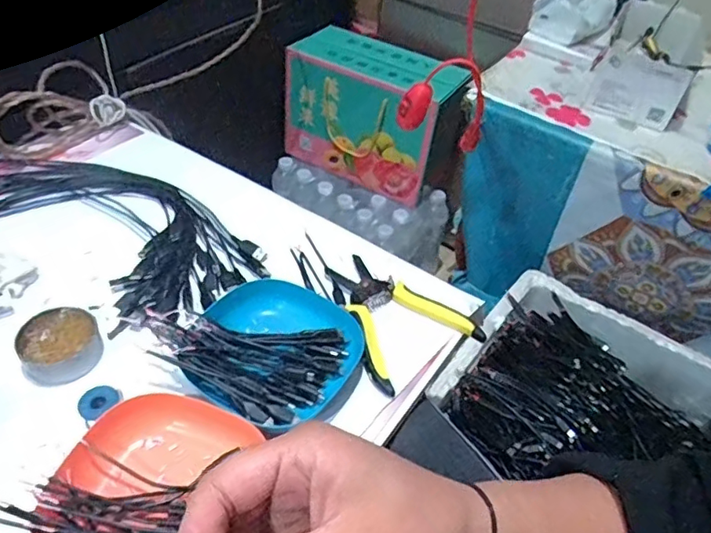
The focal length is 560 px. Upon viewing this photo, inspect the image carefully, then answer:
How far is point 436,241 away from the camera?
1.212 m

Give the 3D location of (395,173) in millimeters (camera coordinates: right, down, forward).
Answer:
(76, -178, 1078)

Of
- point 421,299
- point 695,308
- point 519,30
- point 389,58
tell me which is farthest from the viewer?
point 389,58

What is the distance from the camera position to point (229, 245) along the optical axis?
23.28 inches

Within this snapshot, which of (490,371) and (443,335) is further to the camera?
(490,371)

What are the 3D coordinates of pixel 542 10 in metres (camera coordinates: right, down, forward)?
(0.306, -0.419, 0.920)

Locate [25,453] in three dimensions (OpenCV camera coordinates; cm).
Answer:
(-24.5, 13.9, 41.8)

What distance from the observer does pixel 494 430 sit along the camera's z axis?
2.359 feet

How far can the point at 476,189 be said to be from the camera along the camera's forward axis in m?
0.917

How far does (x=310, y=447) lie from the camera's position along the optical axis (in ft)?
0.754

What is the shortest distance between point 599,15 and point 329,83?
1.538 feet

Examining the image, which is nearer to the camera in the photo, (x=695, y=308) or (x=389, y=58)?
(x=695, y=308)

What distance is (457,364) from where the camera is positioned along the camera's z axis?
2.565 ft

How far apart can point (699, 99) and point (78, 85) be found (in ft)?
2.982

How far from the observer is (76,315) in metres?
0.492

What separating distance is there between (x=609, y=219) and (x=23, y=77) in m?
0.803

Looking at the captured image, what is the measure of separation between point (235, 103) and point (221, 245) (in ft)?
2.140

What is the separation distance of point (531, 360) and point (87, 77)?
703mm

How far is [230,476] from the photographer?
22.1cm

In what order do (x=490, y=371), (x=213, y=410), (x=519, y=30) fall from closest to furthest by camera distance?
(x=213, y=410), (x=490, y=371), (x=519, y=30)

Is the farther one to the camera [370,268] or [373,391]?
[370,268]

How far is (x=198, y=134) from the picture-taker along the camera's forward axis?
1172 mm

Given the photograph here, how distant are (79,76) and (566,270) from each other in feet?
2.532
